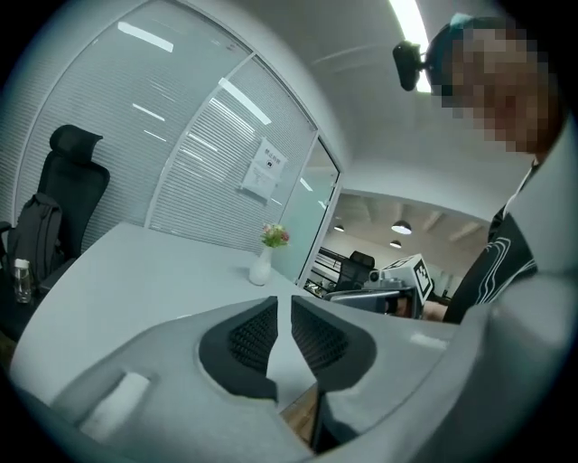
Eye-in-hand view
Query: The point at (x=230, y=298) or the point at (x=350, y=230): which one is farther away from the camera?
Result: the point at (x=350, y=230)
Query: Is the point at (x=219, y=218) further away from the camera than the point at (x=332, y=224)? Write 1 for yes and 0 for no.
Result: 0
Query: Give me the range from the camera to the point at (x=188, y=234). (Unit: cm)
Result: 85 centimetres
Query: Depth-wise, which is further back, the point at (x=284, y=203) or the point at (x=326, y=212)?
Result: the point at (x=326, y=212)
